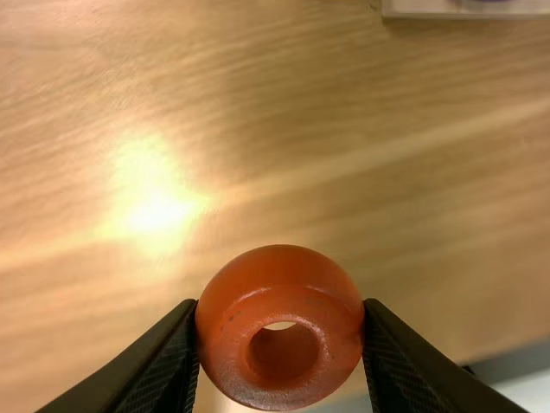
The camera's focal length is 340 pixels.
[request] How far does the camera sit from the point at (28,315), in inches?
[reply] 8.1 inches
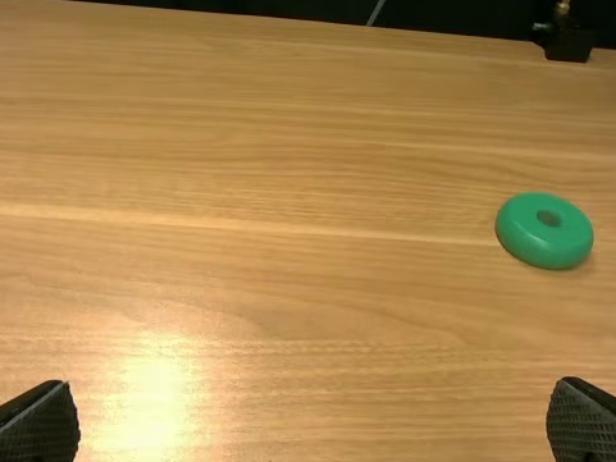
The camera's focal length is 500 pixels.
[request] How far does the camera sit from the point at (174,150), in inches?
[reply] 14.3 inches
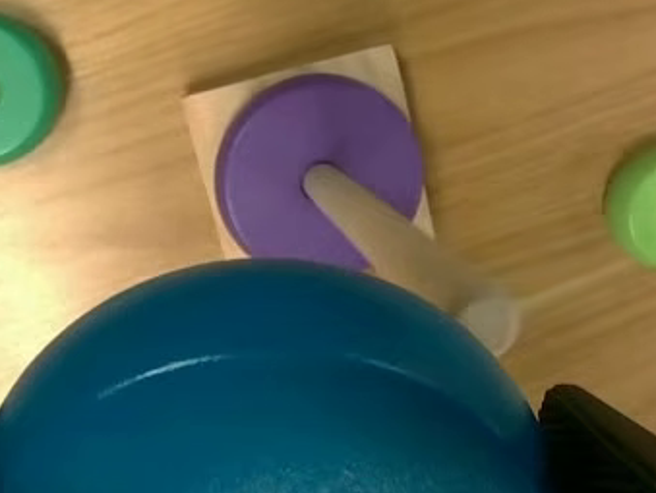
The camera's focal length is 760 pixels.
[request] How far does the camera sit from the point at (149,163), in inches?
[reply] 11.8 inches
